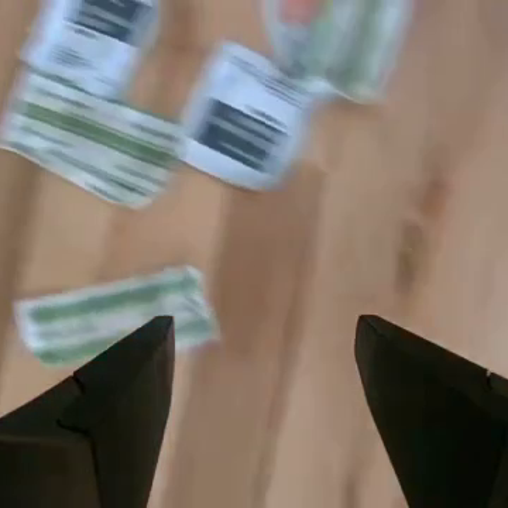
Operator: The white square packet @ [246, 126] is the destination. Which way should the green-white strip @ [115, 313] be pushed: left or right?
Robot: Right.
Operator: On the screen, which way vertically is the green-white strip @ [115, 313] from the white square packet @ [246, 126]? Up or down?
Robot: Down.
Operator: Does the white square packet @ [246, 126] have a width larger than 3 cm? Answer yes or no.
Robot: Yes.
